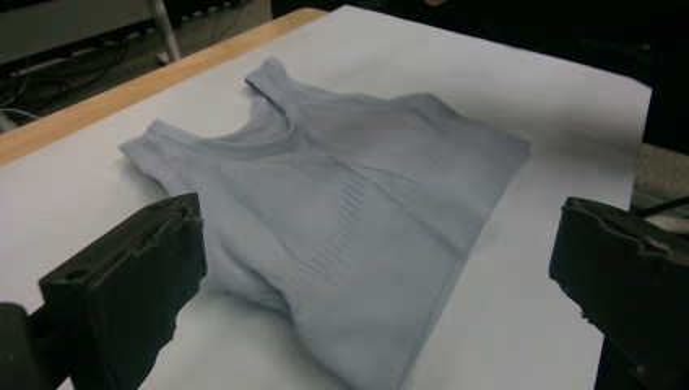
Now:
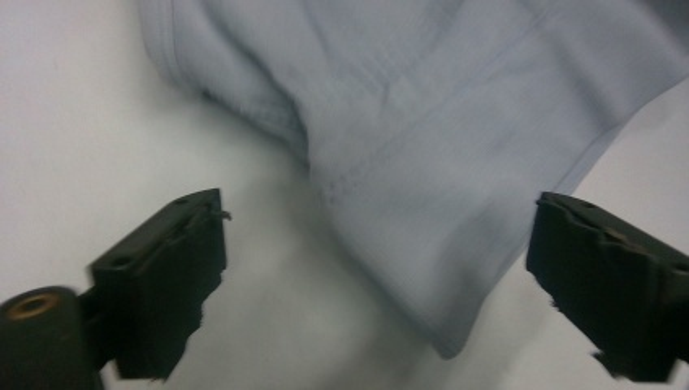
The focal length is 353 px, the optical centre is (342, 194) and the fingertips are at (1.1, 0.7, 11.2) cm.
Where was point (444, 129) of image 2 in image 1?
[362, 281]
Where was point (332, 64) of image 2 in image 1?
[295, 264]
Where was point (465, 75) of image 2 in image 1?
[368, 248]
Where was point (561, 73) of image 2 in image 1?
[424, 231]
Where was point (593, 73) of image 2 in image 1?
[440, 228]
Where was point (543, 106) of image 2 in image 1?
[417, 252]
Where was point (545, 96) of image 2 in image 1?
[416, 247]
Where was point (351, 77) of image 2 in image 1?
[306, 269]
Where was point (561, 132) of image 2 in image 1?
[433, 264]
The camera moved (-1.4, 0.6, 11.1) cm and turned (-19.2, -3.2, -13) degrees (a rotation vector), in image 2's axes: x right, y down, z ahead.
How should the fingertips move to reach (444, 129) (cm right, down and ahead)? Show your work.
Match in image 1: (362, 281)
Lens distortion: small
Without the rotation = (362, 281) rotated by (19.2, 3.2, 13) degrees = (375, 166)
Parallax in x = 375 - 444 = -69 px
Pixels from centre = 375 - 342 = 33 px
Depth = (focal length * move right - pixels from centre * move ahead) / parallax = (353 * (-1.4) - 33 * 11.1) / (-69) = (-494.2 - 366.3) / (-69) = -860.5 / (-69) = 12.5 cm
Right of the camera = (x - centre x) * depth / focal length = (444 - 342) * 12.5 / 353 = 3.6 cm
Down from the camera = (y - centre y) * depth / focal length = (129 - 194) * 12.5 / 353 = -2.3 cm
Offset = (right, down, depth) - fingertips = (3.6, -2.3, 12.5) - (1.1, 0.7, 11.2) = (2.5, -3.0, 1.3) cm
Would closing now pinch that exact spot? no
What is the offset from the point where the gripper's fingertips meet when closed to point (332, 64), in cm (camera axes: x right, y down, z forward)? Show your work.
Match in image 1: (295, 264)
Lens distortion: small
Without the rotation = (295, 264) rotated by (19.2, 3.2, 13) degrees = (314, 135)
Parallax in y = 135 - 64 = 71 px
Pixels from centre = 135 - 194 = -59 px
Depth = (focal length * move down - pixels from centre * move ahead) / parallax = (353 * 0.6 - (-59) * 11.1) / 71 = (211.8 - (-654.9)) / 71 = 866.7 / 71 = 12.2 cm
Right of the camera = (x - centre x) * depth / focal length = (332 - 342) * 12.2 / 353 = -0.3 cm
Down from the camera = (y - centre y) * depth / focal length = (64 - 194) * 12.2 / 353 = -4.5 cm
Offset = (right, down, depth) - fingertips = (-0.3, -4.5, 12.2) - (1.1, 0.7, 11.2) = (-1.4, -5.2, 1.0) cm
Would closing now pinch that exact spot? no
